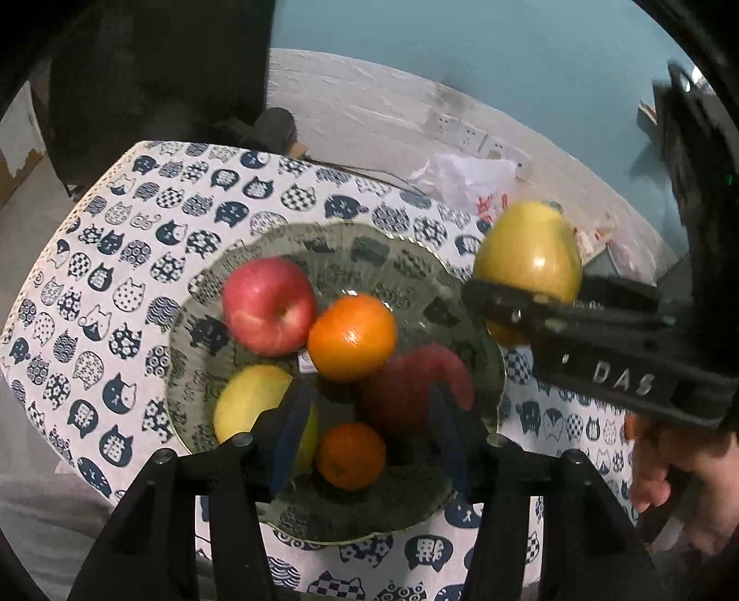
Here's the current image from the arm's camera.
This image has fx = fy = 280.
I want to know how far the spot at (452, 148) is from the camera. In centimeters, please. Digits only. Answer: 70.1
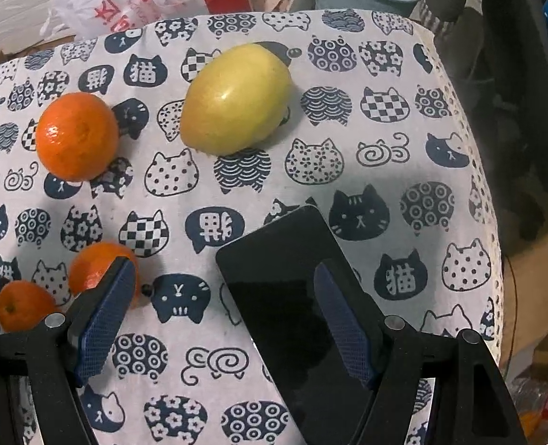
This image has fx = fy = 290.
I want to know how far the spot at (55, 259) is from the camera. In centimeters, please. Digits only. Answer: 17.7
